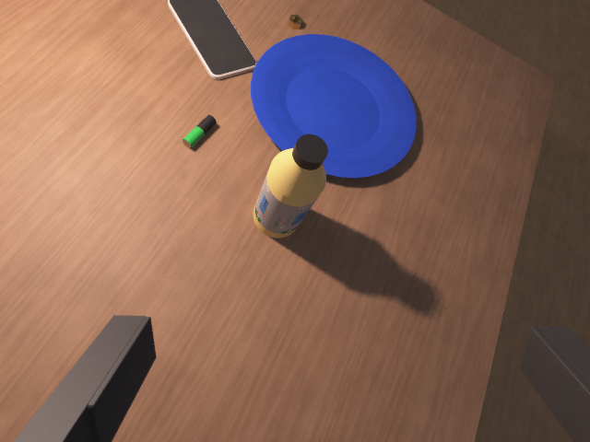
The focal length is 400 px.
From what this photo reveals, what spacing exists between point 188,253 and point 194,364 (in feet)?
0.387

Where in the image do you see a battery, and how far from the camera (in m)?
[199, 131], 0.497 m

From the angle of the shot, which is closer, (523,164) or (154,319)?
(154,319)

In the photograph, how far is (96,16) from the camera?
1.778ft

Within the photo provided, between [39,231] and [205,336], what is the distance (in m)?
0.205

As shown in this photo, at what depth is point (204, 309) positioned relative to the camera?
431 mm

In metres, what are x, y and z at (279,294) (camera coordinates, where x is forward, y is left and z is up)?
(0.458, 0.017, -0.084)

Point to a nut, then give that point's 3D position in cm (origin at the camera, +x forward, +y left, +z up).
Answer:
(295,21), at (63.1, -0.1, 31.4)

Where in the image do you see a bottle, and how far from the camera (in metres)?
[291, 187], 0.379 metres

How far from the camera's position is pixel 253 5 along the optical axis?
62.3cm

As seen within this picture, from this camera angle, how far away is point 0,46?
0.490 meters

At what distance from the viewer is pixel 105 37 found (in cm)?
53.3

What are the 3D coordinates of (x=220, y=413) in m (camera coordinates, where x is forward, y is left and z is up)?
(0.397, 0.073, -0.191)

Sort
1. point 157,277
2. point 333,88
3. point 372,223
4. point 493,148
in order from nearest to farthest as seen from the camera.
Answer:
point 157,277, point 372,223, point 333,88, point 493,148

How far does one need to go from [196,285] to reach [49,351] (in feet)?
0.486

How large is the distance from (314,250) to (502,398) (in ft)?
4.117

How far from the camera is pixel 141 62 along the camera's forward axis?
532 millimetres

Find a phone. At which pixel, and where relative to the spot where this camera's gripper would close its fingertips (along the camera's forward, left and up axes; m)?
(213,37), offset (0.451, 0.128, 0.295)

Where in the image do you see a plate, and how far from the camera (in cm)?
[335,103], 58.2 cm

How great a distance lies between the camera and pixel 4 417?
1.160 feet

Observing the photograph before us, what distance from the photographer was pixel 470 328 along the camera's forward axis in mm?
502

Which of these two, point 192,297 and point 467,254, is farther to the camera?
point 467,254
